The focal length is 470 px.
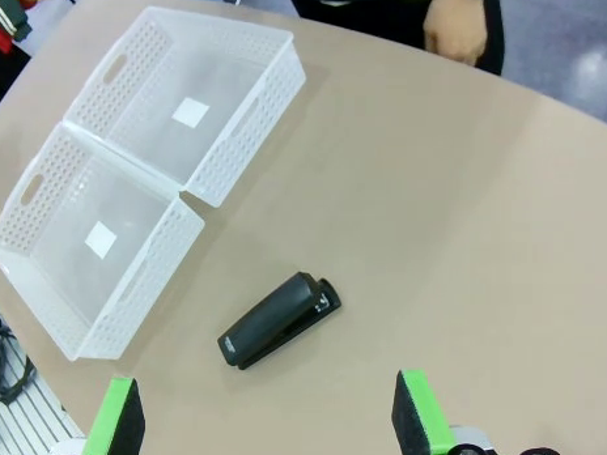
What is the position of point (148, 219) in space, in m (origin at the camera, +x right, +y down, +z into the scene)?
(-0.192, -0.012, 0.570)

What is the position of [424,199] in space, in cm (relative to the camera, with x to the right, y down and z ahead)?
(11.8, -2.8, 45.4)

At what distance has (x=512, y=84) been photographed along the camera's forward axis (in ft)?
1.516

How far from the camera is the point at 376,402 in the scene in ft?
1.309

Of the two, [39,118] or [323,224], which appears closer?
[323,224]

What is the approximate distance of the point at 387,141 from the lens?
1.611 feet

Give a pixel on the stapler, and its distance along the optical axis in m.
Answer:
(279, 320), 0.418 m

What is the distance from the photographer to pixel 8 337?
0.789 m

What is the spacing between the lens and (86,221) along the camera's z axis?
61.4 centimetres

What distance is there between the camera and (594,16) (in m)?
1.429

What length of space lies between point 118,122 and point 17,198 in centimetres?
18.8

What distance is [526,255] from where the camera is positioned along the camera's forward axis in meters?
0.398

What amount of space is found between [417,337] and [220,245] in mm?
237

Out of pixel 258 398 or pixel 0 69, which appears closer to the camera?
pixel 258 398

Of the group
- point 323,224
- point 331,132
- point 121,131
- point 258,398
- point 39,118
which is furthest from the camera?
point 39,118

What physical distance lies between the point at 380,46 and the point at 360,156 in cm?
15.5

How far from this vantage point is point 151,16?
2.086 feet

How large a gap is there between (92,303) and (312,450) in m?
0.337
